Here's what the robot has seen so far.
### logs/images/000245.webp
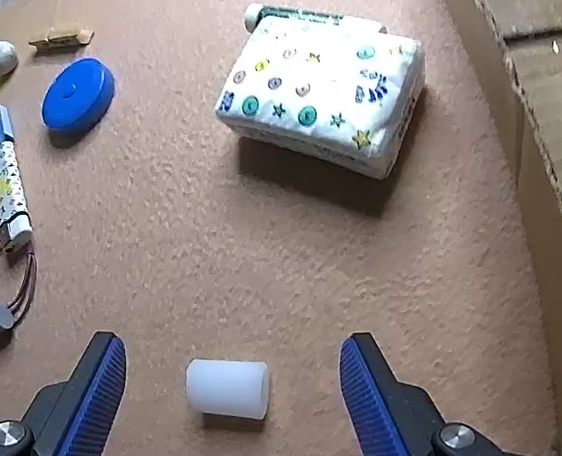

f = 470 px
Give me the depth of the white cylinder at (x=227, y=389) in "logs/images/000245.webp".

0.169 m

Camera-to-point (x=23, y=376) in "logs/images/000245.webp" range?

0.219 m

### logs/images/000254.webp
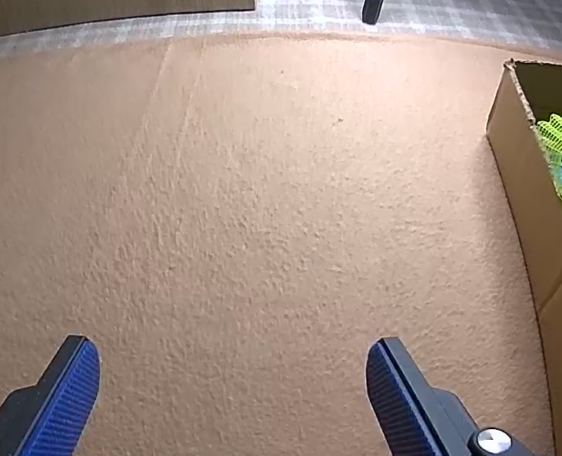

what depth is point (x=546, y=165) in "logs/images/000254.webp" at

0.254 m

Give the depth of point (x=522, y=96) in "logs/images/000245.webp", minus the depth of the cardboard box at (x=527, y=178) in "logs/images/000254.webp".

-0.172 m

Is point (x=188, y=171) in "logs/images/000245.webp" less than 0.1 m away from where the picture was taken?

no

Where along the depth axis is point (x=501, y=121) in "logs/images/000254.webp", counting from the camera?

0.319 m

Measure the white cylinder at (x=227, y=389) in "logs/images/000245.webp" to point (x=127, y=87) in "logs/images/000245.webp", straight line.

0.179 m

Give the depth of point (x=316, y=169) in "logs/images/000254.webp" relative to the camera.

0.336 m

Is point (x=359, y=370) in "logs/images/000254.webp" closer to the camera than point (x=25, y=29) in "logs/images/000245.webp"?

yes

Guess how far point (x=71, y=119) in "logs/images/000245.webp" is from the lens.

0.246 m

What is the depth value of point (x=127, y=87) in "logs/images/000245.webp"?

0.255 m

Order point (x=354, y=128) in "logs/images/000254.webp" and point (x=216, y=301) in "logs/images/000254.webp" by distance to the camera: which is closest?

point (x=216, y=301) in "logs/images/000254.webp"

